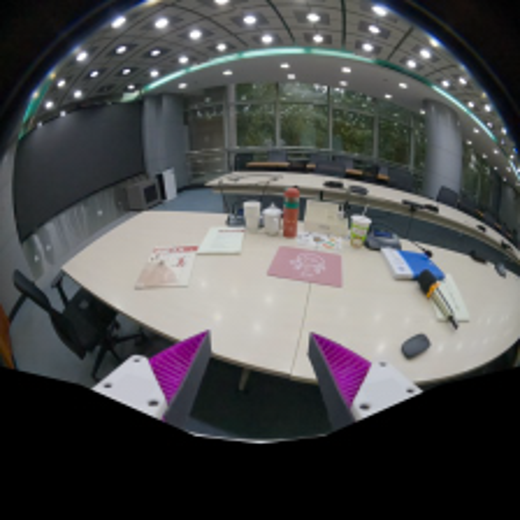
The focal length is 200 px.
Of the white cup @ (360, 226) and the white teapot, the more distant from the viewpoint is the white teapot.
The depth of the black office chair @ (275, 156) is four hundred twenty-five centimetres.
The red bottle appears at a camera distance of eighty-five centimetres.
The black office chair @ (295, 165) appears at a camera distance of two hundred seventy-eight centimetres.
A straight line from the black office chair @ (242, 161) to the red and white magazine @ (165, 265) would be four hundred fifty-four centimetres long.
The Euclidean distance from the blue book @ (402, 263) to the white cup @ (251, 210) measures seventy-one centimetres.
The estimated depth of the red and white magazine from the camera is seventy-five centimetres.
